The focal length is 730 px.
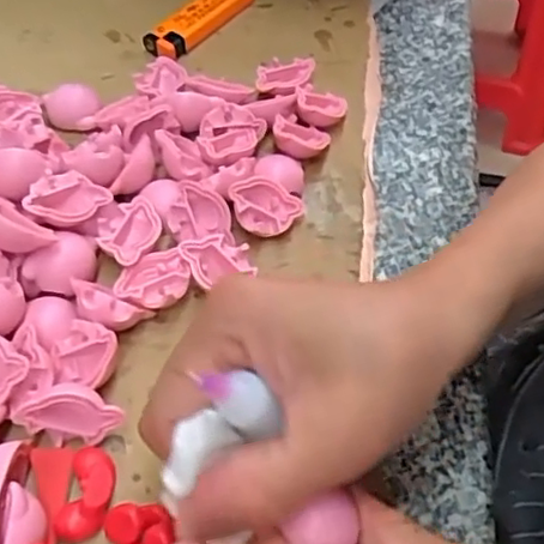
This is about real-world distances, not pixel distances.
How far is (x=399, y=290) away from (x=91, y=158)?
15.7cm

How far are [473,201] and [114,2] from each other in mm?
257

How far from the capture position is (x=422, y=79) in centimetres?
43.3

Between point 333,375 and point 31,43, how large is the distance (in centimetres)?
30.8

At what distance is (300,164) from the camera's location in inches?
14.57

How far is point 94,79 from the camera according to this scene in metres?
0.419

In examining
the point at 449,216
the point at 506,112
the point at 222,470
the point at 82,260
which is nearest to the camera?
the point at 222,470

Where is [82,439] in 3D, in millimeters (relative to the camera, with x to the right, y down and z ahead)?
(-72, 63, 291)

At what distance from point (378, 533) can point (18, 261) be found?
0.180 m

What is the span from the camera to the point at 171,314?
327 mm

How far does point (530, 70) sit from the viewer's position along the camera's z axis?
136.2 centimetres

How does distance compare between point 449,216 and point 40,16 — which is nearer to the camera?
point 449,216

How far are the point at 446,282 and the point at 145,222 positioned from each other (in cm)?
14.5

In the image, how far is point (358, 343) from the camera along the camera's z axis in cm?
23.1

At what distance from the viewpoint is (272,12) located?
457 millimetres

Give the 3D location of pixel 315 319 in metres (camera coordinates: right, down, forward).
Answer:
(0.014, 0.015, 0.235)

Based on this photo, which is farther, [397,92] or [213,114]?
[397,92]

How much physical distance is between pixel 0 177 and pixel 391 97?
0.725 ft

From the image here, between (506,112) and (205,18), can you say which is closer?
(205,18)

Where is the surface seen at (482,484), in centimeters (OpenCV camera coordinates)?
(8.2, 8.1, 29.1)

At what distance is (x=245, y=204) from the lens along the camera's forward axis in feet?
1.117

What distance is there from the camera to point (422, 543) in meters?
0.232

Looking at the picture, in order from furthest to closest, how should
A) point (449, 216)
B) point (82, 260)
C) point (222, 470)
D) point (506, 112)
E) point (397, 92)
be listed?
point (506, 112) → point (397, 92) → point (449, 216) → point (82, 260) → point (222, 470)
